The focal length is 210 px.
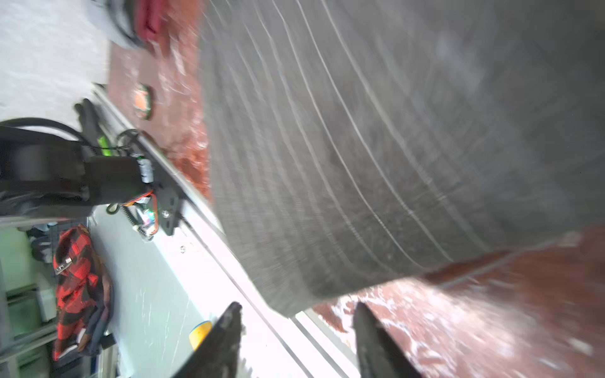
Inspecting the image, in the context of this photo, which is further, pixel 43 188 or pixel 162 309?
pixel 162 309

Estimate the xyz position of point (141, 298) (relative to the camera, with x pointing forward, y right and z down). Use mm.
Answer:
(401, -289, 191)

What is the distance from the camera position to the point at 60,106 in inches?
17.82

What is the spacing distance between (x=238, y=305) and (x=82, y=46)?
2.048 ft

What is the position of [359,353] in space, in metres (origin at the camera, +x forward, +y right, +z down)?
(0.085, 0.026, 0.061)

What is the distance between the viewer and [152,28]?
288 mm

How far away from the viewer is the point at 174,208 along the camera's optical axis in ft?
0.939

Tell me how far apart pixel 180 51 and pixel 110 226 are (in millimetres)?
418

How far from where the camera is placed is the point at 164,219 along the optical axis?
30.6 centimetres

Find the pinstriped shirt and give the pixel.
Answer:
(360, 147)

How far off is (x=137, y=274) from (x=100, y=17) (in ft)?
1.274

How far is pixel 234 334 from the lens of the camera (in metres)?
0.082

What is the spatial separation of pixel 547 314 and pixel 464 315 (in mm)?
32

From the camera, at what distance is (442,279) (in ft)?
0.407

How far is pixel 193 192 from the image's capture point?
0.272 metres

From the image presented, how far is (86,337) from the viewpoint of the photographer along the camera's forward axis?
1.644 ft

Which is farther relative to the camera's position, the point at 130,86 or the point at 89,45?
the point at 89,45

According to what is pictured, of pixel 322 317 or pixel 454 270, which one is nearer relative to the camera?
pixel 454 270
